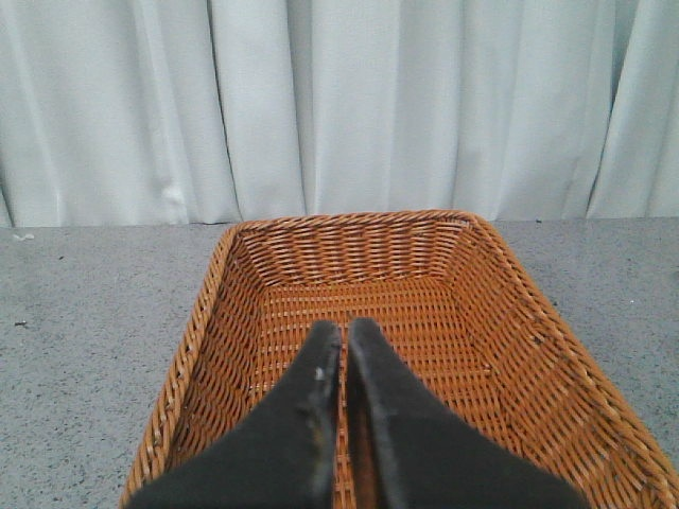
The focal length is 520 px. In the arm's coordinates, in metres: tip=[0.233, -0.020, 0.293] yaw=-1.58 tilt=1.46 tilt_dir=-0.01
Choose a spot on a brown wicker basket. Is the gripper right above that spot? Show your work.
Brown wicker basket: at (435, 275)
Where the gripper would land: below the image
Offset right in the image ~ 0.098 m
Offset up in the image ~ 0.334 m
Image right, in the arm's axes = (cos(yaw), sin(yaw)) = (cos(-1.58), sin(-1.58)) = (-0.009, -1.000)
Image up, in the arm's axes = (-sin(yaw), cos(yaw)) = (1.000, -0.009)
Move = offset right * image right + offset up * image up = 0.098 * (-0.009, -1.000) + 0.334 * (1.000, -0.009) = (0.333, -0.101) m
Target = tip + move = (0.233, -0.020) + (0.333, -0.101) = (0.566, -0.121) m
Distance to move = sqrt(0.333**2 + (-0.101)**2) = 0.348 m
Lined up (within 0.02 m)? 0.348 >= 0.02, so no
